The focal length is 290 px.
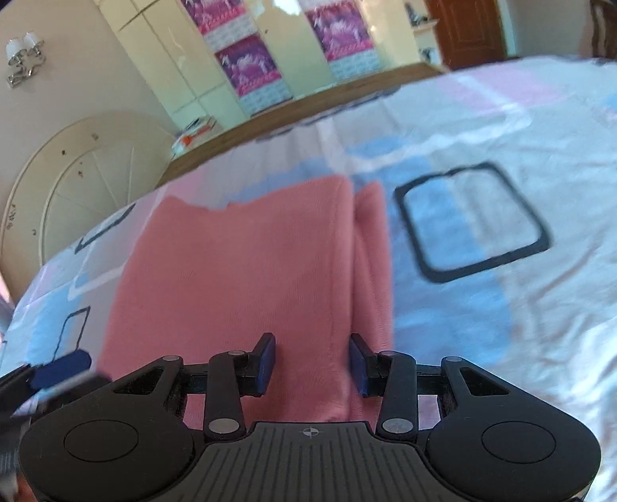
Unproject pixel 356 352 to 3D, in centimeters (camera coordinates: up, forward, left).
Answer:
(-4.3, 11.8, -2.0)

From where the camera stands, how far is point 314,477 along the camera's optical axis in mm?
41

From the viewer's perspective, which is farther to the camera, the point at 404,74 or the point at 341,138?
the point at 404,74

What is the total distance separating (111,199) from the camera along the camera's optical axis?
137.3 cm

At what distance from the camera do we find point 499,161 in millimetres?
223

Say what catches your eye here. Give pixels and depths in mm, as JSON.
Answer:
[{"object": "bed", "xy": [549, 312], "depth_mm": 132}]

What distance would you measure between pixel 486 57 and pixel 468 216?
10.440 ft

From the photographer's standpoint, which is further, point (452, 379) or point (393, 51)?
point (393, 51)

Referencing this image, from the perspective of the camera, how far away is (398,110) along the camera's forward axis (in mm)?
351

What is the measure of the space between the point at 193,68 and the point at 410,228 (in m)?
2.401

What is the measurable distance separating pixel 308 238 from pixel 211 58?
7.693 feet

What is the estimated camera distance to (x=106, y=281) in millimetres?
394

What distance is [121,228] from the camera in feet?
1.686

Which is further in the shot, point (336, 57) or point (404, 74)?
point (336, 57)

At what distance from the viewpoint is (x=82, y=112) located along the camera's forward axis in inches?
48.72

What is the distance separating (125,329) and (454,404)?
0.215m

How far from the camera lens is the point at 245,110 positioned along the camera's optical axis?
218.2 centimetres

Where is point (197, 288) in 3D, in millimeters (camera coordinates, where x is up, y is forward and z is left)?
(-25, 193, 77)
